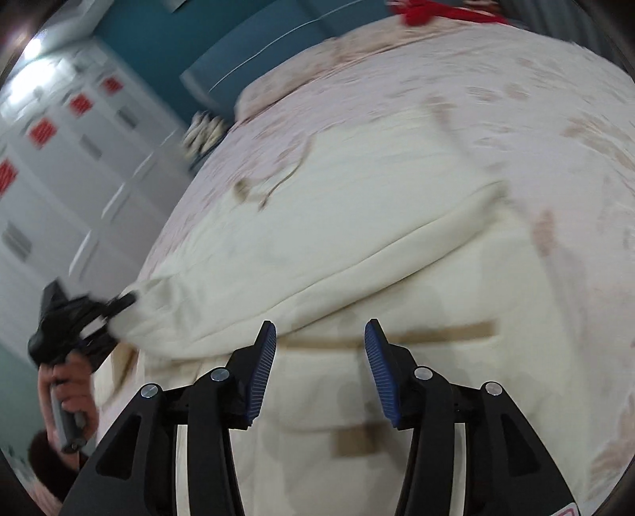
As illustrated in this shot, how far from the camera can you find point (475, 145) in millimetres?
202

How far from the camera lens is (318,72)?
0.909 m

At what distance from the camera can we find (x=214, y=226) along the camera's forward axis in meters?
0.385

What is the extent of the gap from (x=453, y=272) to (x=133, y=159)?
188.3 centimetres

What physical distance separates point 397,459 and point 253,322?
150 millimetres

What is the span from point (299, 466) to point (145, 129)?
2.128m

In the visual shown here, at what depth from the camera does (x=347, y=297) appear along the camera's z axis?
0.548ft

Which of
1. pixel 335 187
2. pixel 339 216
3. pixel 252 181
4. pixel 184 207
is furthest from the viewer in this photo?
pixel 184 207

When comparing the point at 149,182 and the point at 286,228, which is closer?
the point at 286,228

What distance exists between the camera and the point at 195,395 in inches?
2.52

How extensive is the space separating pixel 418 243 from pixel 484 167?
0.120m

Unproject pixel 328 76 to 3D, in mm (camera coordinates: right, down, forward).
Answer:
(36, -837, 841)

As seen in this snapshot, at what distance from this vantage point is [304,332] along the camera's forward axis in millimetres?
174

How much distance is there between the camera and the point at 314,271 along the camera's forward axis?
19.6 cm

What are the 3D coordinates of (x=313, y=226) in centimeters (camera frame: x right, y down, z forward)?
(-0.6, -3.8, 23.4)

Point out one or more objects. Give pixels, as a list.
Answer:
- tan band [436,331]
- pale pink patterned cover [516,99]
- large cream garment [357,246]

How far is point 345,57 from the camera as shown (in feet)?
2.748

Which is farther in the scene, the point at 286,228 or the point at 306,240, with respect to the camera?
the point at 286,228
